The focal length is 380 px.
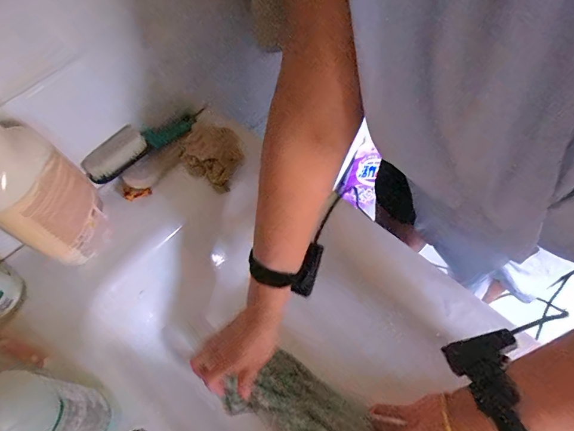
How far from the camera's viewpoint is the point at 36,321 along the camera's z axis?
0.467 metres

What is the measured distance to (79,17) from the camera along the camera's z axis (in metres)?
0.385

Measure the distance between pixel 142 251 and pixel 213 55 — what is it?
30.4cm

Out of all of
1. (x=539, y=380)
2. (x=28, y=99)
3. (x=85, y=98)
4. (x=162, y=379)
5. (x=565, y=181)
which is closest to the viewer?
(x=565, y=181)

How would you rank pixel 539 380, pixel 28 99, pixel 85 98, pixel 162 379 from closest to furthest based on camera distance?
1. pixel 539 380
2. pixel 28 99
3. pixel 85 98
4. pixel 162 379

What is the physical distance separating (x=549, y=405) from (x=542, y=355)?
0.042m

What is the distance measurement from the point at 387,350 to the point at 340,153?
273mm

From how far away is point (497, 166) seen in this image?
0.260m

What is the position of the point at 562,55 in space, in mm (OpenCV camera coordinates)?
(135, -79, 185)

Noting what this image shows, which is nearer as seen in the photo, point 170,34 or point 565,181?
point 565,181

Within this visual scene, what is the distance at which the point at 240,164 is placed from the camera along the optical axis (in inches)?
21.49

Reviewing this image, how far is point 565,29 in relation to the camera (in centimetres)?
17.7

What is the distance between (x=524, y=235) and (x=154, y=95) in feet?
1.593

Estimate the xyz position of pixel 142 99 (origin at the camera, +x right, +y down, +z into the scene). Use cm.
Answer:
(-20.3, -16.3, 53.1)

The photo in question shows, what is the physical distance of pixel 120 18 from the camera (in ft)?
1.395

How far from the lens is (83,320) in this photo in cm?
48.7

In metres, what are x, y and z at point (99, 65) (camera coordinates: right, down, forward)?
(-0.224, -0.180, 0.451)

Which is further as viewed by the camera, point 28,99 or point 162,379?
point 162,379

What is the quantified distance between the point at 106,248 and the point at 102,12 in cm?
29.1

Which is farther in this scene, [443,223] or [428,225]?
[428,225]

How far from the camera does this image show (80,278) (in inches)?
19.63

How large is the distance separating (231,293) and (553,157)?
1.549 ft

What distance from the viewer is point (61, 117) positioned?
46.3 cm
